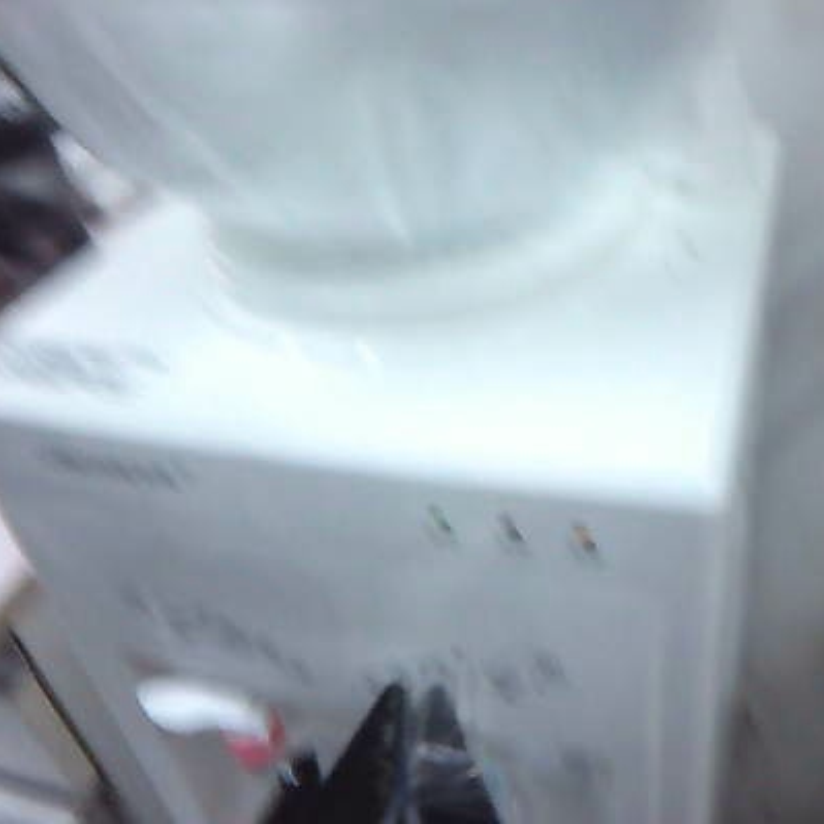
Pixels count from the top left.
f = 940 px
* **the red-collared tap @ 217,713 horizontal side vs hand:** Left.
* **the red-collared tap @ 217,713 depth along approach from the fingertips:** 0.199 m.
